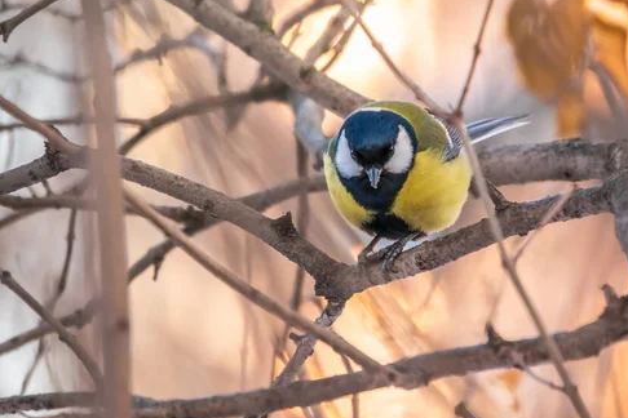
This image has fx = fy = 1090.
I need the width of the bird.
[a] 0.19 meters [b] 0.11 meters [c] 0.06 meters [d] 0.04 meters
c
Estimate depth: the bird.
[a] 0.47 meters [b] 0.80 meters [c] 0.28 meters [d] 0.16 meters
a
